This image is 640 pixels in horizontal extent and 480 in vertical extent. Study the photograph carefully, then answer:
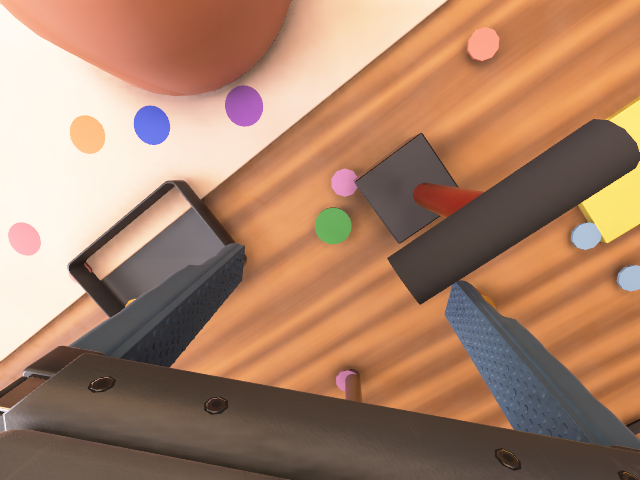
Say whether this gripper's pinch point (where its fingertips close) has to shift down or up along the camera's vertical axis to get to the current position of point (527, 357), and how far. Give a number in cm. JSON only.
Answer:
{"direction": "down", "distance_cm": 1.9}

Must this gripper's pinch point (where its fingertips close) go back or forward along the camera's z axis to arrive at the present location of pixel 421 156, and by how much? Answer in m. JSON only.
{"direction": "forward", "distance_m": 0.116}

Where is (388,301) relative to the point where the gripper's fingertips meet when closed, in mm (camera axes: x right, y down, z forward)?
(71, 53, 212)

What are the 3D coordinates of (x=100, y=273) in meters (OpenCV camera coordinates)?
(-0.284, 0.043, 0.427)

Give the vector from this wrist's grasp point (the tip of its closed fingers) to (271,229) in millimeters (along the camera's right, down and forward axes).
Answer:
(-76, -38, 202)

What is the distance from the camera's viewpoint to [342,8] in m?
0.346

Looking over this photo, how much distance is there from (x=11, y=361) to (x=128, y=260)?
25.0cm

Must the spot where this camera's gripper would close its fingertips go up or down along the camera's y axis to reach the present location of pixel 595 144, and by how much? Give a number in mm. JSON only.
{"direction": "up", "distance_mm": 61}

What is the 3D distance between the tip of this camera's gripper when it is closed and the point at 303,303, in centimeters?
23.0

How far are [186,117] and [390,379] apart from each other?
16.33 inches

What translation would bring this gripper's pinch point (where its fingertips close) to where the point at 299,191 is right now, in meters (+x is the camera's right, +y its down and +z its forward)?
(-0.040, -0.083, 0.190)

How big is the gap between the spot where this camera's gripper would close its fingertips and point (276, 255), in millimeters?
220

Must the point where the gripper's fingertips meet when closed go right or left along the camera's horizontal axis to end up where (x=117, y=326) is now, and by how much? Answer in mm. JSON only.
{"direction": "left", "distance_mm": 80}

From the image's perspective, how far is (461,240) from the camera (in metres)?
0.135

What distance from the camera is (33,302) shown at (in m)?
0.442

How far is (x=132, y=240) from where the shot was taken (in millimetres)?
414

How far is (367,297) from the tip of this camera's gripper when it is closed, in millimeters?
222

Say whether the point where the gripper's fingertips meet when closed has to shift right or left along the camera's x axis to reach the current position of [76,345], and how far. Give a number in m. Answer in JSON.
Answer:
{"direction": "left", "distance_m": 0.085}

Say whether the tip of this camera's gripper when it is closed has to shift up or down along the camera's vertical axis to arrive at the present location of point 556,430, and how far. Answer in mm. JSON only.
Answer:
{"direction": "down", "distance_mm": 33}

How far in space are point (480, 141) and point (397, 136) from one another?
0.093 metres
